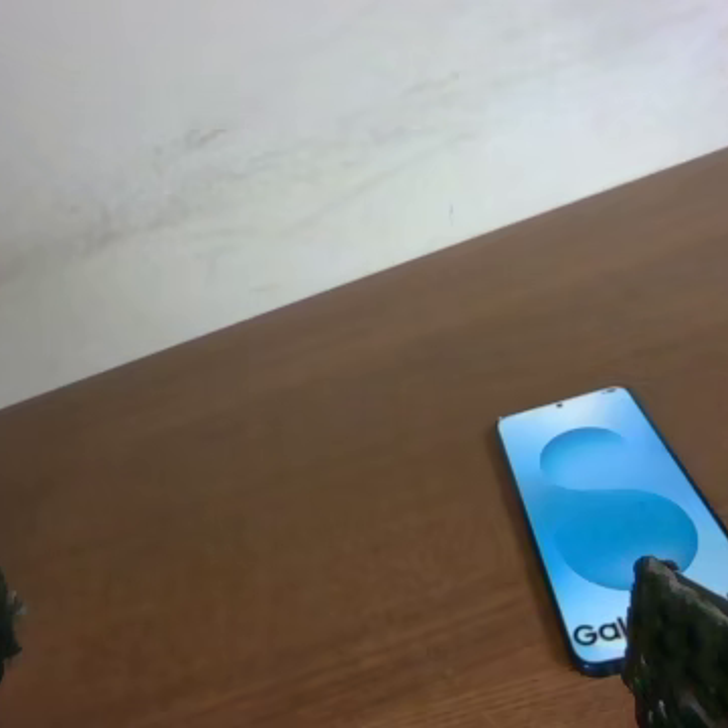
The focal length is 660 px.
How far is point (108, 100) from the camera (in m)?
0.537
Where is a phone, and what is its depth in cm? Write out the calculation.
Position in the image: (615, 506)
Edge pixels: (540, 554), (704, 502)
Size in pixels = sqrt((704 - 540)^2 + (554 - 502)^2) = 172 px
Physical size ≈ 7.3 cm
Depth = focal length * physical size / size in pixels = 660 * 7.3 / 172 = 28.0 cm
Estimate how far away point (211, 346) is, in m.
0.614
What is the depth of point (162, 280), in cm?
61.5
